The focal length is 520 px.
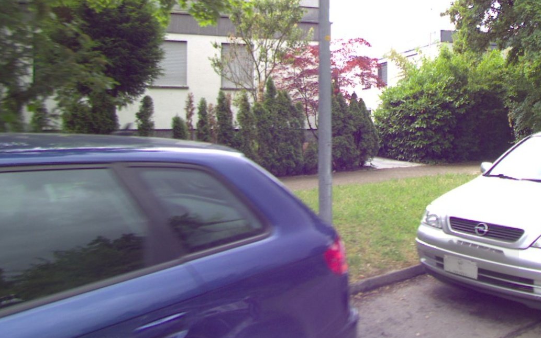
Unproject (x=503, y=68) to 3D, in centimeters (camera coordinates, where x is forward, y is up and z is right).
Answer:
(1751, 341, 832)

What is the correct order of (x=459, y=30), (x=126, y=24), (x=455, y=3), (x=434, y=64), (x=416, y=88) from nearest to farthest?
(x=126, y=24), (x=455, y=3), (x=459, y=30), (x=416, y=88), (x=434, y=64)

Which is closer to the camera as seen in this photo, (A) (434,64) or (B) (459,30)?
(B) (459,30)

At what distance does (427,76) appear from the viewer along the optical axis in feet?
53.8

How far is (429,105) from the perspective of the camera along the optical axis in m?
15.2

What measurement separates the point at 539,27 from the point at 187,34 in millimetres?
10965

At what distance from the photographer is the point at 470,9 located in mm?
12328

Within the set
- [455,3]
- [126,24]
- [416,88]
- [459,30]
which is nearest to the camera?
[126,24]

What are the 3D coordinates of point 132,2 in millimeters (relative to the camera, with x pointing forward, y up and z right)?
(10252, 3126, -2666)

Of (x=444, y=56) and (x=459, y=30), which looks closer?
(x=459, y=30)

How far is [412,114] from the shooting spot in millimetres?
15818

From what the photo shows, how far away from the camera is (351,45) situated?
14557 mm

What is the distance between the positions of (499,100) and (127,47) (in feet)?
43.8

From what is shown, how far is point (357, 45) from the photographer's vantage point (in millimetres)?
14538

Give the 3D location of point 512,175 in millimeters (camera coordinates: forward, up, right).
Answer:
(4782, -66, 2321)

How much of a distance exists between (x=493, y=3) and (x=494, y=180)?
34.4ft

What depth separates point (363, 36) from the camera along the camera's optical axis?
14305mm

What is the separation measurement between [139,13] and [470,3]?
9154mm

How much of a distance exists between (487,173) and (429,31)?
21.2m

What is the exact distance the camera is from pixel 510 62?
14.9 m

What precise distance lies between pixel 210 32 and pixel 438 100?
25.5ft

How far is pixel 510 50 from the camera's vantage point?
14.8 m

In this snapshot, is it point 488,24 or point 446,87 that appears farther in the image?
point 446,87
